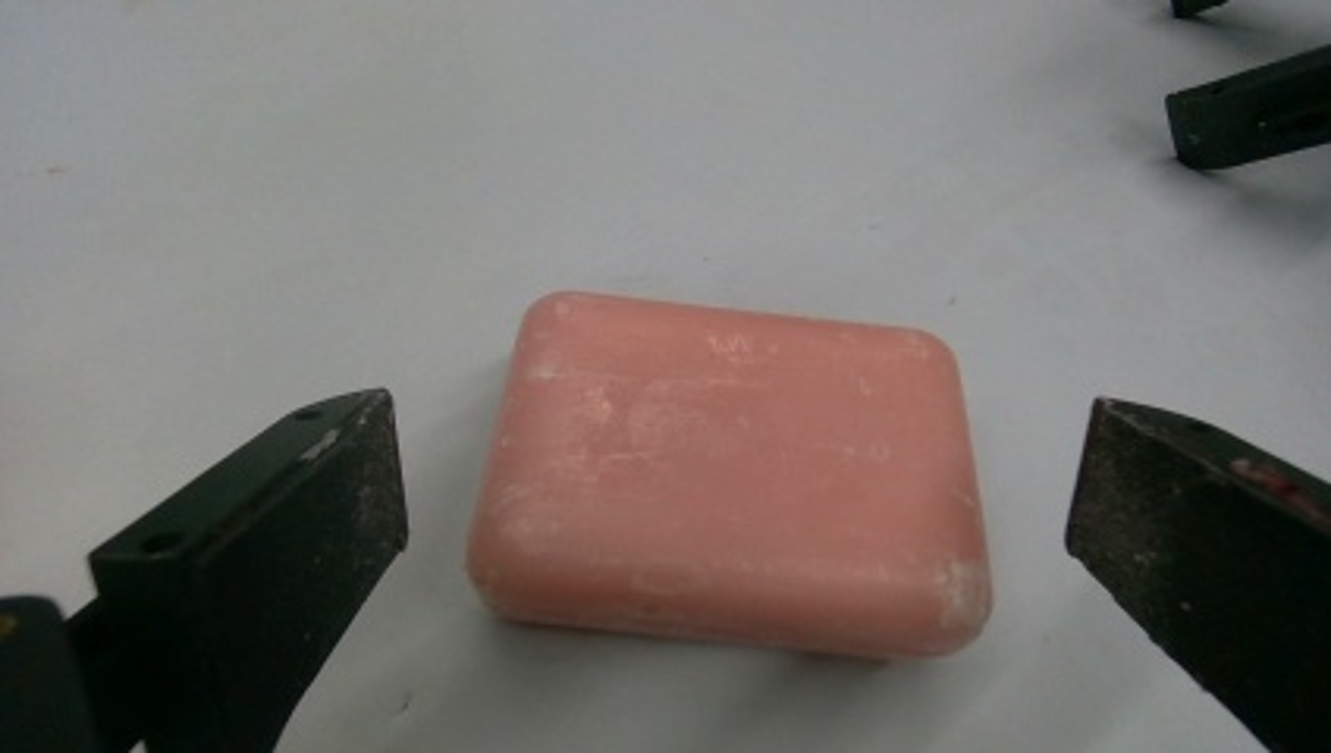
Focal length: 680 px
Looking at the pink soap, how wide is it (inches)? I'd estimate 2.0 inches.
What's the overall length of the pink soap (inches)? That's around 2.9 inches.
Range to the pink soap (inches)? That's 3.9 inches.
